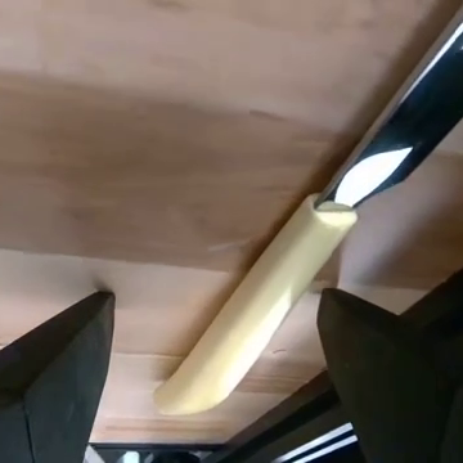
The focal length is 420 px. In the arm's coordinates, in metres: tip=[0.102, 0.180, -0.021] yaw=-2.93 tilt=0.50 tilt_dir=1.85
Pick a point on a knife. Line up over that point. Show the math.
Knife: pixel (251, 315)
Going straight down, the gripper lands at: (211, 302)
Error right in the picture: about 0.007 m
Error up in the picture: about 0.010 m, ignoring height (the point only appears below the landing spot because of the viewpoint)
Picture right, in the arm's axes = (cos(yaw), sin(yaw)) = (cos(-2.93), sin(-2.93)) = (-0.978, -0.210)
Picture up, in the arm's axes = (-sin(yaw), cos(yaw)) = (0.210, -0.978)
Move = error right * picture right + error up * picture up = 0.007 * (-0.978, -0.210) + 0.010 * (0.210, -0.978) = (-0.005, -0.011) m
Target = tip + move = (0.102, 0.180) + (-0.005, -0.011) = (0.097, 0.169) m
Length of the move = sqrt((-0.005)^2 + (-0.011)^2) = 0.012 m
Lined up before the move (within 0.02 m)? 0.012 < 0.02, so yes
